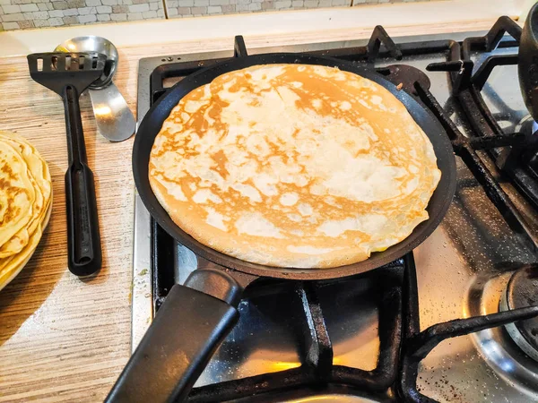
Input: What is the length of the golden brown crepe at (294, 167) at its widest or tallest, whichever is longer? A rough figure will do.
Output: around 22 centimeters
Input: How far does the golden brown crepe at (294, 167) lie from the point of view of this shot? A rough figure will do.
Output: around 49 centimeters
